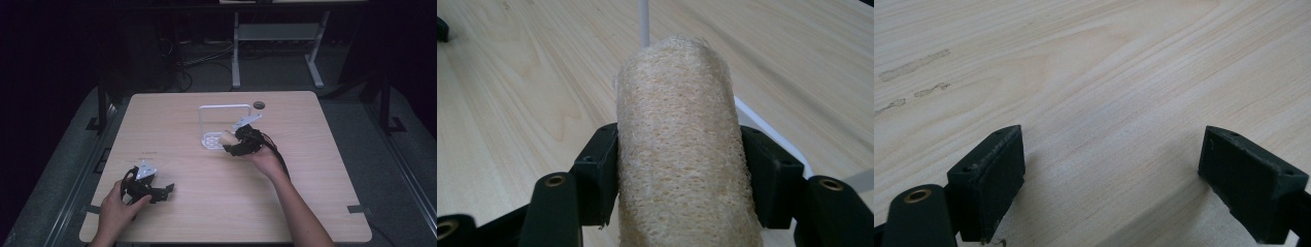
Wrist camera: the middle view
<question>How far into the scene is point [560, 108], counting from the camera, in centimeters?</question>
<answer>19.0</answer>
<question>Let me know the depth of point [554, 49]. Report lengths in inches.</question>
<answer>8.8</answer>
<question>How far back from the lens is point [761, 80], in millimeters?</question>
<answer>207</answer>
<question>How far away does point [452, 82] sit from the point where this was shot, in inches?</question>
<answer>8.0</answer>
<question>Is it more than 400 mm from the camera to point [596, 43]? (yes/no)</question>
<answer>No</answer>
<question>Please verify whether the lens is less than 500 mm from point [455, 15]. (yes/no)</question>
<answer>Yes</answer>
